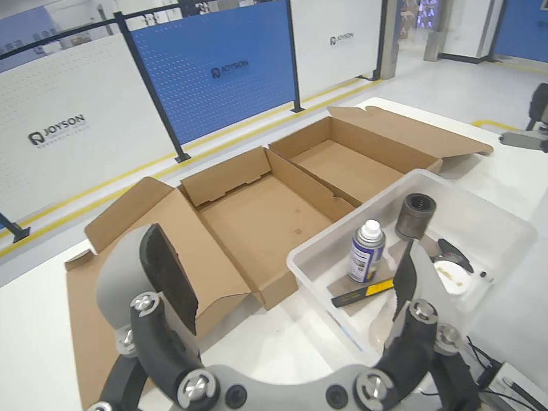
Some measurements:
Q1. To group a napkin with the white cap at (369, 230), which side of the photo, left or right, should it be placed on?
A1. right

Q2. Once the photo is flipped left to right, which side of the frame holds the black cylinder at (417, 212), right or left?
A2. left

